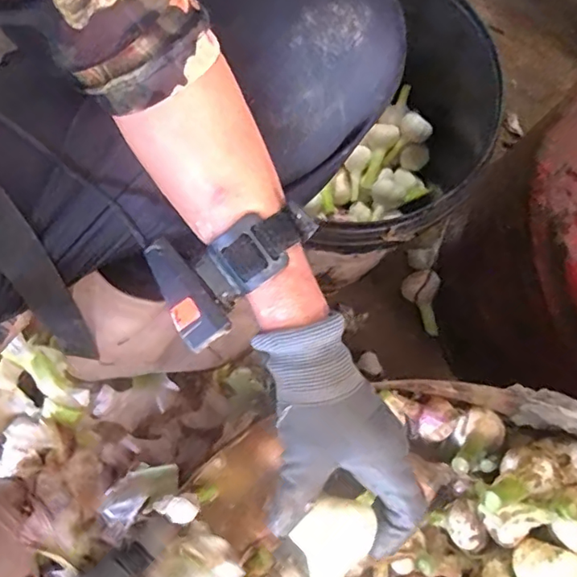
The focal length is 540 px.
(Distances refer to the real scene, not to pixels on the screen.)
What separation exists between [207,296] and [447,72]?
1.905 feet

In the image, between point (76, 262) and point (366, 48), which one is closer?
point (366, 48)

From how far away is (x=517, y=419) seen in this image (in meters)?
0.559

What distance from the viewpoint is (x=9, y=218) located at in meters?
0.330

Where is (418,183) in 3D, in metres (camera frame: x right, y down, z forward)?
(0.188, -0.152, 0.827)

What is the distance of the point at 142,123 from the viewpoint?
286 millimetres

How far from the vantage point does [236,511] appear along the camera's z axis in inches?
21.22

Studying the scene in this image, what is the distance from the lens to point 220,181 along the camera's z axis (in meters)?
0.290

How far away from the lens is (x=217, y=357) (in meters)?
0.571

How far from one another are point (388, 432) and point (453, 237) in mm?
694

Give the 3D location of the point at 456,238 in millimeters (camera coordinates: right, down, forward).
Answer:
(277, -81, 933)

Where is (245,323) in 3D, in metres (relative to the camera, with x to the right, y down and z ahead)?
(-0.047, 0.038, 0.564)

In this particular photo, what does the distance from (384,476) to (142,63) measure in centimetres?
25.0

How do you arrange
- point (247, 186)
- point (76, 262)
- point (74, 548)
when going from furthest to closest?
point (74, 548) > point (76, 262) > point (247, 186)

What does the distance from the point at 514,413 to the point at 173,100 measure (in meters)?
0.451

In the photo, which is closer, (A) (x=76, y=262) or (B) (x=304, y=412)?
(B) (x=304, y=412)

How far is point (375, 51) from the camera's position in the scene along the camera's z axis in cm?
32.0

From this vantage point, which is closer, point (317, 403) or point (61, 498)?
point (317, 403)

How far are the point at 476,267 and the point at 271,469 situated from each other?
528 millimetres

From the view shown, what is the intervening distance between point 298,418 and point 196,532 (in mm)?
161

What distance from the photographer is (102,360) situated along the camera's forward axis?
48.9cm

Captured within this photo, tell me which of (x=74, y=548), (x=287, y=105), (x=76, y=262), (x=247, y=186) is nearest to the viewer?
(x=247, y=186)

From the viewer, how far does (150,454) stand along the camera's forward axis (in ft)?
1.799
